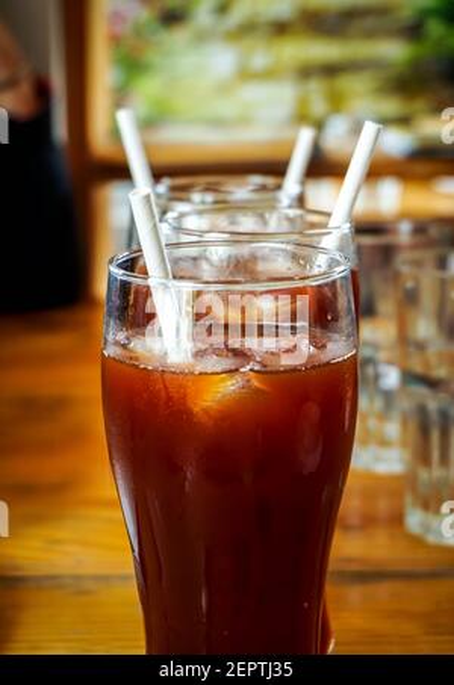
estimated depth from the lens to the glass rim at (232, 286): 0.597 meters
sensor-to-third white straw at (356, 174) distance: 0.674 meters
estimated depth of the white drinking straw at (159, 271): 0.613 meters
